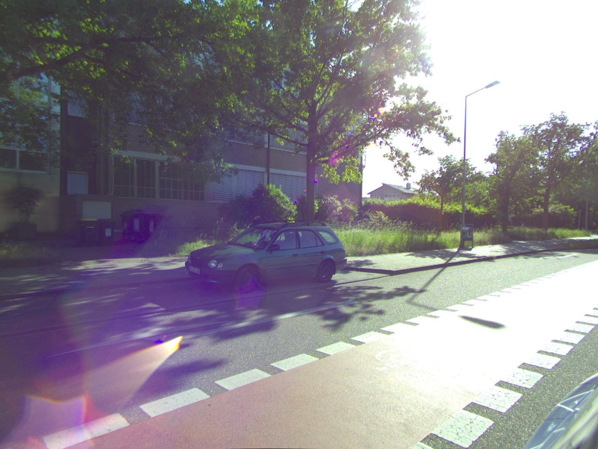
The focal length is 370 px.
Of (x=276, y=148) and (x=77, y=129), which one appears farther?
(x=276, y=148)

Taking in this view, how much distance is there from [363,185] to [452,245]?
44.6ft

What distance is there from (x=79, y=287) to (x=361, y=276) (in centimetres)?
686

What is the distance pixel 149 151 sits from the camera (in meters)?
19.4

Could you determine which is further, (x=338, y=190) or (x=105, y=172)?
(x=338, y=190)

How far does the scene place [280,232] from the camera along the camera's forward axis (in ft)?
28.1

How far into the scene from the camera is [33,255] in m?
9.23

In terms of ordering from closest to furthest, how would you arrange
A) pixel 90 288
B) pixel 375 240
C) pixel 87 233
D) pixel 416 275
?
pixel 90 288 → pixel 416 275 → pixel 87 233 → pixel 375 240

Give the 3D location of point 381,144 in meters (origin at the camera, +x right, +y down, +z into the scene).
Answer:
(4.09, -3.84, 18.82)

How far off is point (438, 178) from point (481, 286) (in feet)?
54.0

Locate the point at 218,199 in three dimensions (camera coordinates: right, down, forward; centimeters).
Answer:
(-498, -149, 2269)

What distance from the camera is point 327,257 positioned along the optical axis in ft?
31.7

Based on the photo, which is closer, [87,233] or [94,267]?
[94,267]

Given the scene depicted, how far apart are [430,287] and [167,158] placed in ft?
22.5

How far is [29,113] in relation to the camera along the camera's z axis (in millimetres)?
5679

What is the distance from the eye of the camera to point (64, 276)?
25.5 ft

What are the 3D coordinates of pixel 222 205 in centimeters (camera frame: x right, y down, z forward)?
(-428, -99, 2052)

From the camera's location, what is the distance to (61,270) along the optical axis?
8.30 meters

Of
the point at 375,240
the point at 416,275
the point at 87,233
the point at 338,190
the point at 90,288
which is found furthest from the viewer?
the point at 338,190

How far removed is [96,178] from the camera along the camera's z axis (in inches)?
707

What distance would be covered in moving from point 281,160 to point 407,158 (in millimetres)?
9734

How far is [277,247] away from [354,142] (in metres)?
8.97

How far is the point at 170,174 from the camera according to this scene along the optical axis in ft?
67.1
